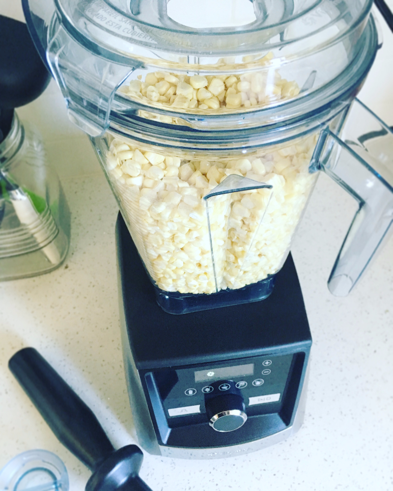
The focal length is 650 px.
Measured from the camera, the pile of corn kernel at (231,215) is 592 millimetres away.
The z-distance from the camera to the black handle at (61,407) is 738 millimetres.
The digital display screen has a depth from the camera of 663 millimetres.
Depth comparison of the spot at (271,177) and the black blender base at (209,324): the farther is the black blender base at (209,324).
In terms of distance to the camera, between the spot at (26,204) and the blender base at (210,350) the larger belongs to the spot at (26,204).
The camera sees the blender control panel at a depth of 665 millimetres.
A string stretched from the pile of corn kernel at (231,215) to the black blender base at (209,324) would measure 135 millimetres.
